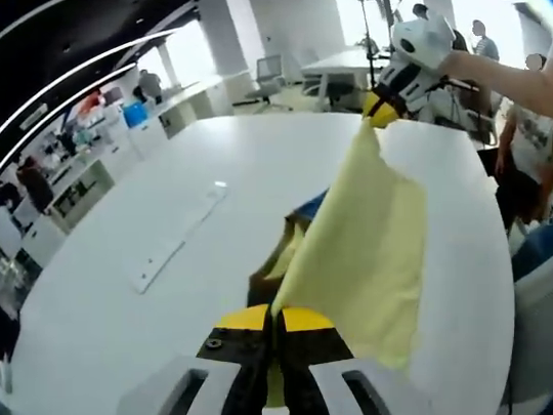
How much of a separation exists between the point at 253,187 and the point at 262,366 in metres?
0.41

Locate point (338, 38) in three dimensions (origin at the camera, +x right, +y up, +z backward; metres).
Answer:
(1.197, 3.247, -3.122)

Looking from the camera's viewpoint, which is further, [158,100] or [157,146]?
[158,100]

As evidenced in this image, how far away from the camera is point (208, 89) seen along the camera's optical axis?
2.53 m

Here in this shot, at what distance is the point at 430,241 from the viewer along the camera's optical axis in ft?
0.88

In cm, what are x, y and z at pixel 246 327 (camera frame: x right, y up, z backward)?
(-1.3, -5.3, -8.6)

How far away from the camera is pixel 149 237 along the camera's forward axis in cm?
41.4

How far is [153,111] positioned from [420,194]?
3.03 m

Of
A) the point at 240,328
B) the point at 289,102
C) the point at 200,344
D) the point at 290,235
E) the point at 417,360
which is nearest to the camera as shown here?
the point at 240,328

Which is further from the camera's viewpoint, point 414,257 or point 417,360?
point 414,257

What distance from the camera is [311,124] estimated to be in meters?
0.64

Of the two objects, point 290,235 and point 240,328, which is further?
point 290,235

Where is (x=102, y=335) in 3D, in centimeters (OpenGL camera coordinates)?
(-31.1, -22.5, -24.3)

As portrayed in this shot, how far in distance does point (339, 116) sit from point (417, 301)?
0.61m

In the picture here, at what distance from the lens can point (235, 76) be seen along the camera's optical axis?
2899mm

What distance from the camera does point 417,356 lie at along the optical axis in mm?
163

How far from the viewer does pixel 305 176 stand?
0.44 metres

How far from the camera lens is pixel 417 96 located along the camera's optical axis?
0.744 ft

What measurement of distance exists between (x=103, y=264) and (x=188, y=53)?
539.6 cm

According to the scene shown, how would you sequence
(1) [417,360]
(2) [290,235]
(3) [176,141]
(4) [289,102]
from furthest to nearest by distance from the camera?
(4) [289,102] → (3) [176,141] → (2) [290,235] → (1) [417,360]

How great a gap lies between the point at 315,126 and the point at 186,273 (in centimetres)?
52.9

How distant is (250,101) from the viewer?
11.128 ft

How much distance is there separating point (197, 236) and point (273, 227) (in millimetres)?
147
